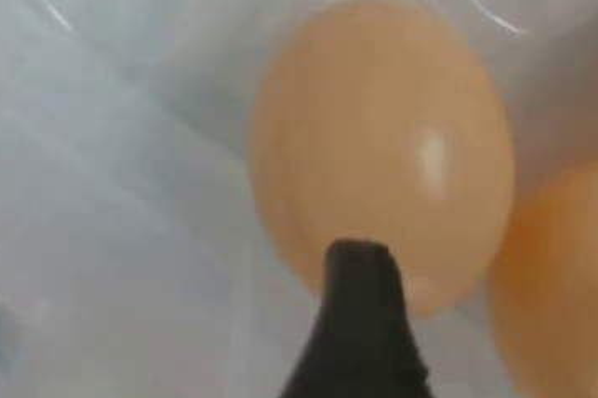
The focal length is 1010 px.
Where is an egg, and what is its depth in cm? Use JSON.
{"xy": [383, 152], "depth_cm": 15.2}
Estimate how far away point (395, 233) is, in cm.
15.2
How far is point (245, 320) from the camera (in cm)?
21.7
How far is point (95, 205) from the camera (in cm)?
21.1
